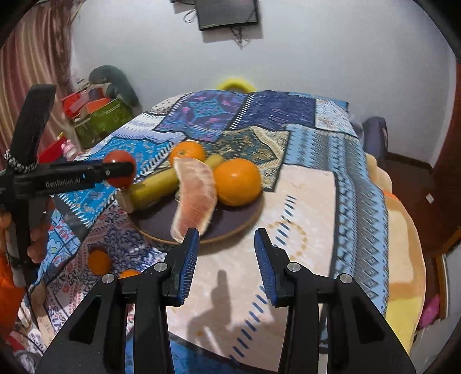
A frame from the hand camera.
If this photo were mirrored horizontally, would the tomato at <115, 156> appear to the left or right of the small orange at <237, 177>?
Right
In the camera image, is it false that the small orange at <237, 177> isn't on the tomato at <115, 156>'s left?
No
